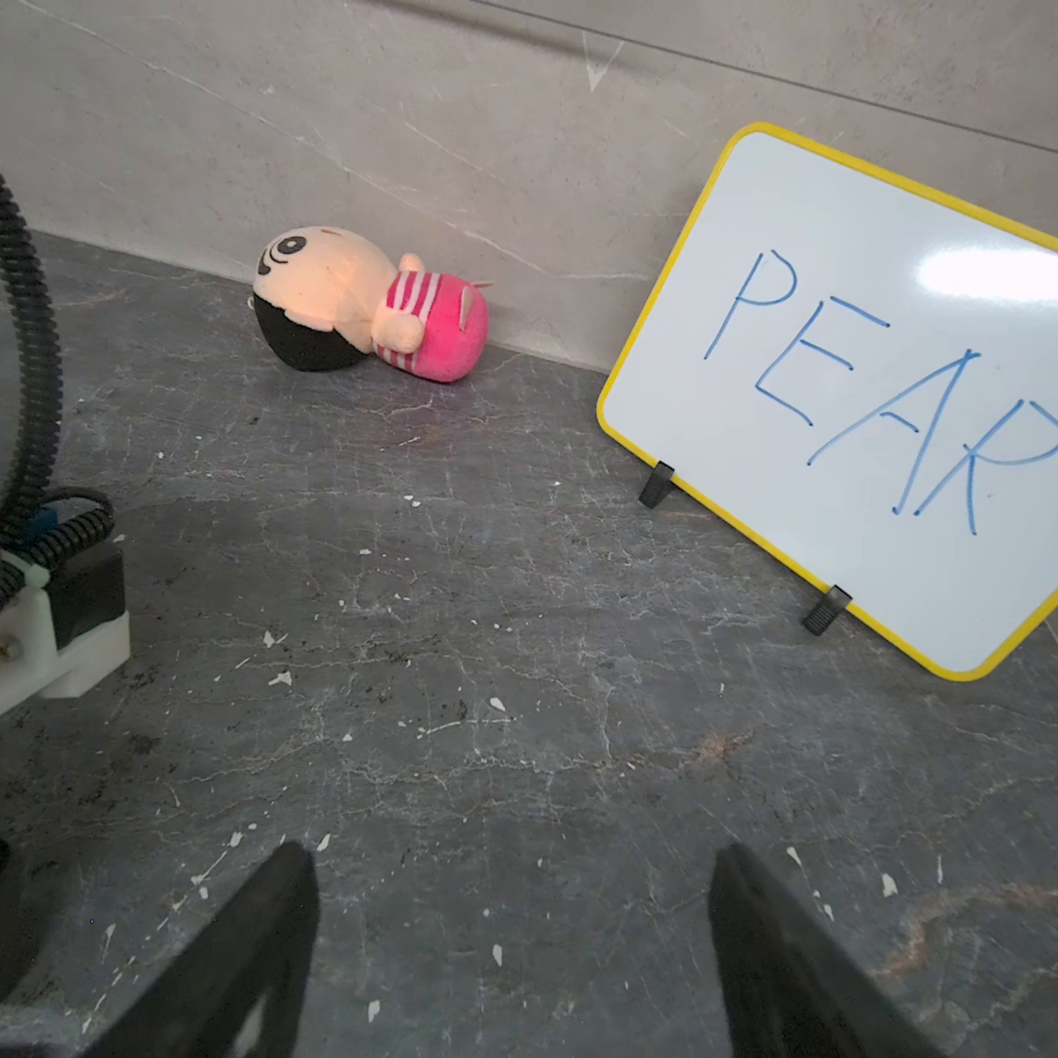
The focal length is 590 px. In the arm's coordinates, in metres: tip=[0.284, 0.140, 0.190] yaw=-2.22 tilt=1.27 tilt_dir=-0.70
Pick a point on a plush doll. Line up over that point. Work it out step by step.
Plush doll: pixel (368, 310)
Spot straight below the gripper: (442, 1043)
Gap right in the image ≈ -0.101 m
Gap up in the image ≈ 0.388 m
Image right, in the arm's axes = (cos(yaw), sin(yaw)) = (cos(-2.22), sin(-2.22)) = (-0.605, -0.797)
Image up, in the arm's axes = (-sin(yaw), cos(yaw)) = (0.797, -0.605)
Move = gap right × image right + gap up × image up = -0.101 × (-0.605, -0.797) + 0.388 × (0.797, -0.605) = (0.370, -0.154) m
Target = tip + move = (0.284, 0.140) + (0.370, -0.154) = (0.654, -0.014) m
Length of the move = √(0.370² + (-0.154)²) = 0.401 m
Lined up already (within 0.02 m)? 0.401 ≥ 0.02, so no
